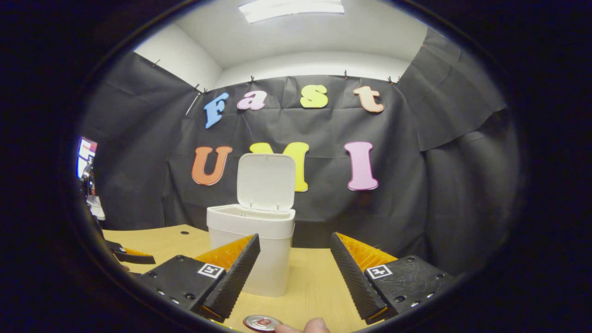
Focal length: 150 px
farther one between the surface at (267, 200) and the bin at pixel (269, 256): The surface at (267, 200).
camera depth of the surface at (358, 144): 29.3 inches.
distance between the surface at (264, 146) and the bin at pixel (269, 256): 27.4 inches.
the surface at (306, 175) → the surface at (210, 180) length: 23.7 inches.
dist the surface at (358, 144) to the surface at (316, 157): 9.7 inches.
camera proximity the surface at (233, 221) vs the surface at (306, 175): The surface at (233, 221).
